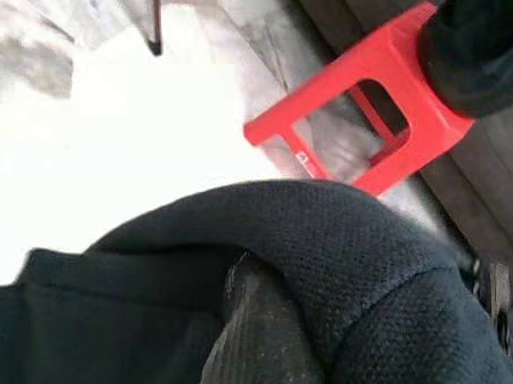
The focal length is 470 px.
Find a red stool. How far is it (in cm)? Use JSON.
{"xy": [386, 57], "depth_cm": 85.9}
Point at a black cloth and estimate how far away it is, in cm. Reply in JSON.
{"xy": [439, 368], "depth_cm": 5.8}
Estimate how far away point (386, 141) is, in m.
1.262
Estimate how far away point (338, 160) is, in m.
1.260
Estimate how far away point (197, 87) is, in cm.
106.4
